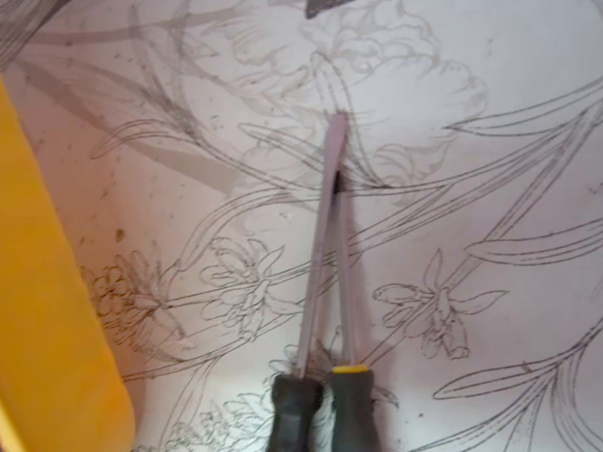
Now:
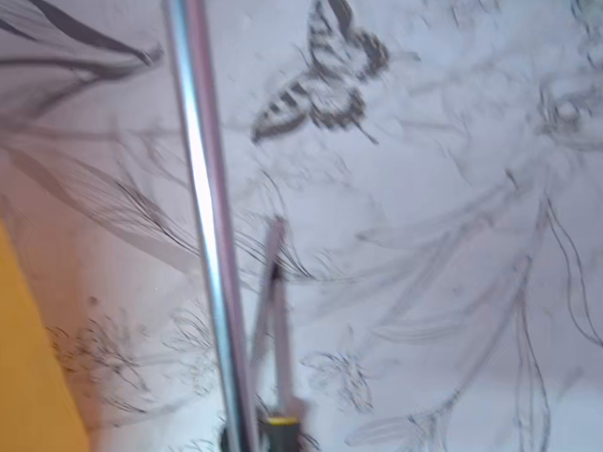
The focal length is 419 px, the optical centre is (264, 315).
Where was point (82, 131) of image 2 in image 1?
[100, 31]
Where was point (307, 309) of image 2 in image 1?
[381, 227]
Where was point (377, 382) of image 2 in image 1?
[476, 319]
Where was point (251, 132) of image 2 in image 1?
[303, 2]
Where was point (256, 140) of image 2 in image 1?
[311, 12]
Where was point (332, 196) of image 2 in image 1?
[414, 75]
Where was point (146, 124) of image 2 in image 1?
[173, 12]
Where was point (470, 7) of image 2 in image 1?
out of view
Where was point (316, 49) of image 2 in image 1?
out of view
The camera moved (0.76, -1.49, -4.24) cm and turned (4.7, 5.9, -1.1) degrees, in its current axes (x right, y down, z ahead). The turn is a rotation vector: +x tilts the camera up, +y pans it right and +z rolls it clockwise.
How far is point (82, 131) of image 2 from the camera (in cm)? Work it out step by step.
In image 1: (100, 31)
Lens distortion: small, but non-square pixels can throw off triangulation
Depth ~ 25.8 cm
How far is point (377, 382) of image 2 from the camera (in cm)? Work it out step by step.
In image 1: (476, 319)
Lens distortion: small
Corrected for the turn = (476, 319) rotated by (-4.7, -5.9, 1.1) degrees = (425, 356)
Parallax in x = 425 - 377 = 48 px
Pixels from centre = 425 - 264 = 161 px
Depth = (focal length * move right - pixels from centre * move ahead) / parallax = (419 * 0.76 - 161 * (-4.24)) / 48 = (318.44 - (-682.64)) / 48 = 1001.08 / 48 = 20.9 cm
